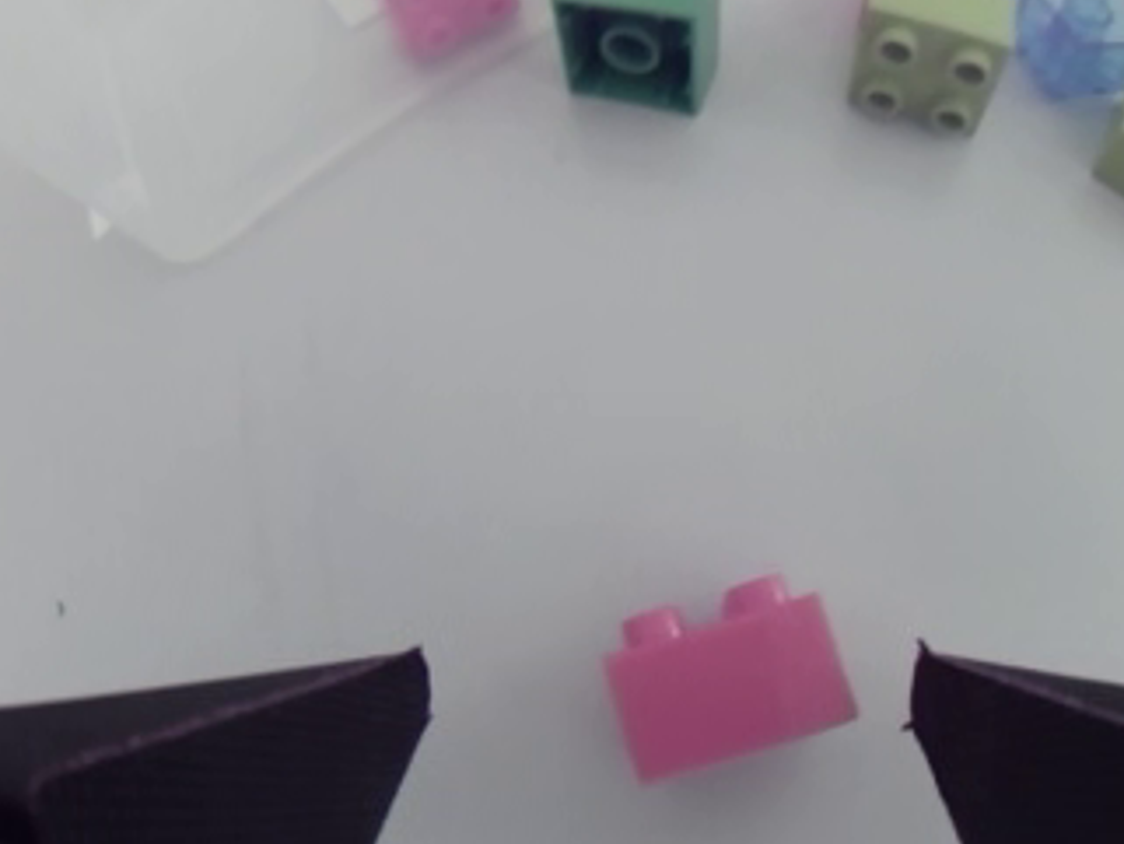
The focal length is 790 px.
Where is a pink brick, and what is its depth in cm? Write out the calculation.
Pixel: (726, 681)
Edges: (613, 708), (834, 642)
Size in pixels = sqrt((834 - 613)**2 + (708 - 642)**2) = 231 px
True size ~ 3.2 cm
Depth = focal length * true size / size in pixels = 790 * 3.2 / 231 = 10.9 cm
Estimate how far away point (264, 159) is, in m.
0.169
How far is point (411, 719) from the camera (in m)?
0.098
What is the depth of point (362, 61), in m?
0.176
